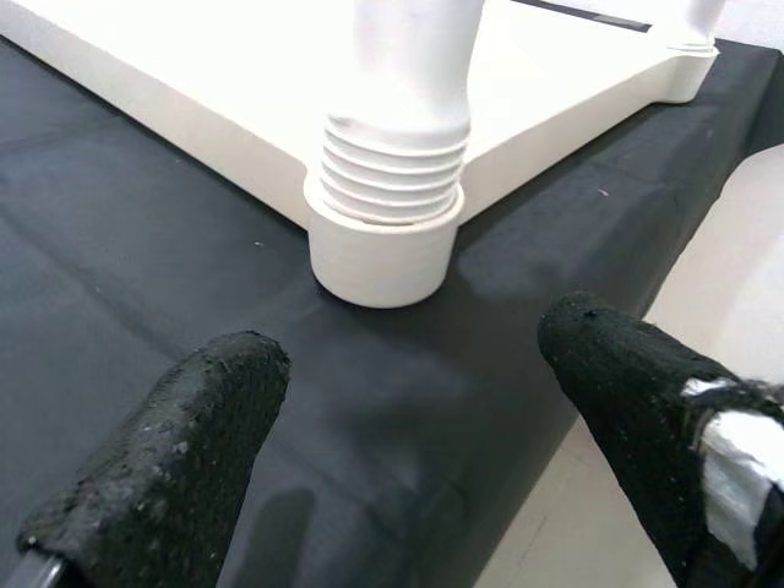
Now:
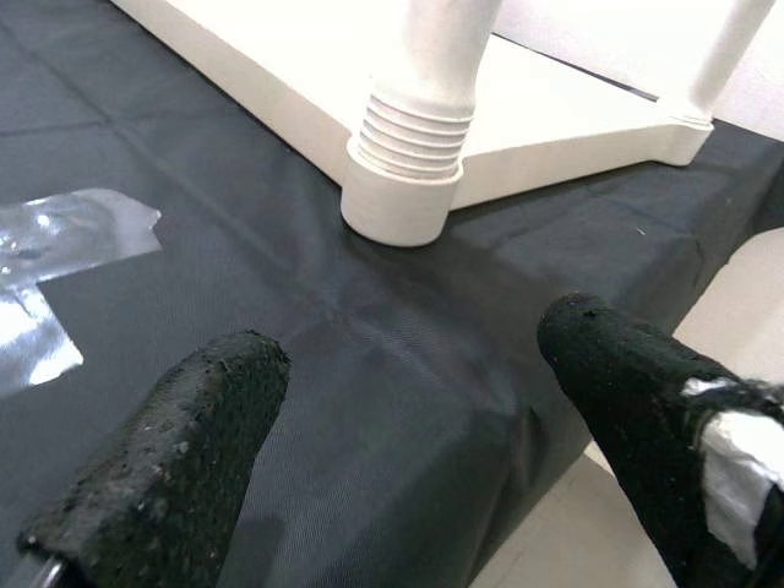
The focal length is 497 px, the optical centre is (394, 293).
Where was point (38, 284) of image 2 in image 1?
out of view
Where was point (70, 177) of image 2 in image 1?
out of view
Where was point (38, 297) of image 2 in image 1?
out of view
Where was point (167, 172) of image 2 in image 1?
[40, 223]
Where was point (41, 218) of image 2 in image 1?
out of view
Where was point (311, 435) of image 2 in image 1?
hidden
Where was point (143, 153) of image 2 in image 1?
[14, 204]
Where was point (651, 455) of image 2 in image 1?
on the gripper
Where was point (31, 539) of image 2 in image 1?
on the gripper
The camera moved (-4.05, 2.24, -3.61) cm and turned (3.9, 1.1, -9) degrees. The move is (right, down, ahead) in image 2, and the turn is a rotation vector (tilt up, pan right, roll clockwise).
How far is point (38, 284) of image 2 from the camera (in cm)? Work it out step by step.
Same point in image 1: out of view, so can't triangulate
Depth by eye ≈ 18.3 cm
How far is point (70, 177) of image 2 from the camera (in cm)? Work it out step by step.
Same point in image 1: out of view, so can't triangulate
Depth by eye ≈ 24.1 cm
